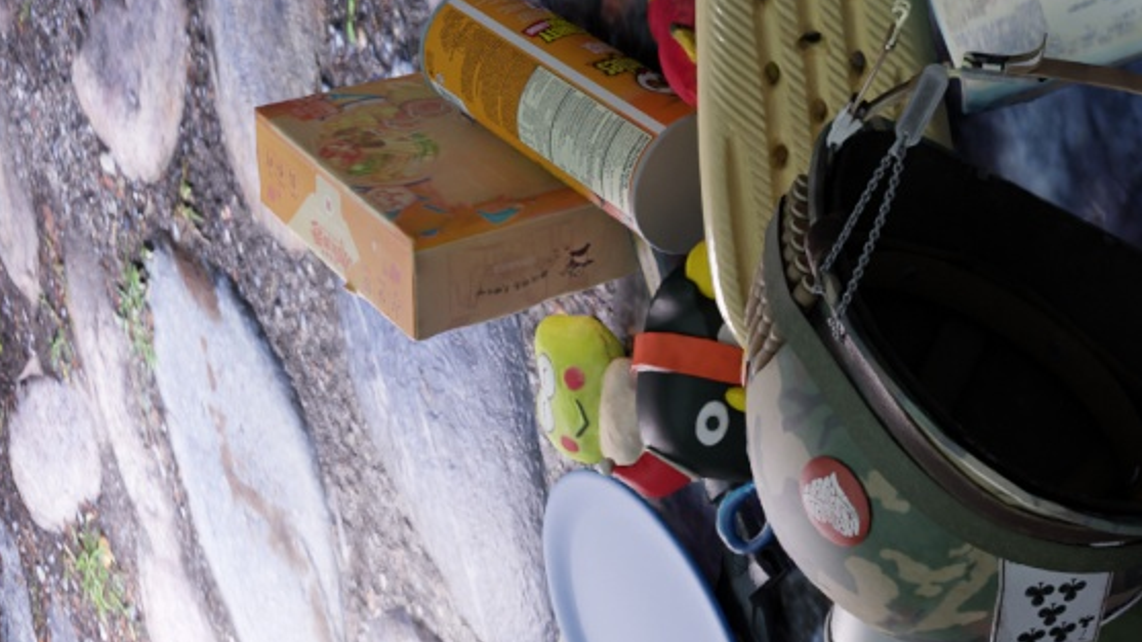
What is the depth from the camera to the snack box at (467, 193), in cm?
106.4
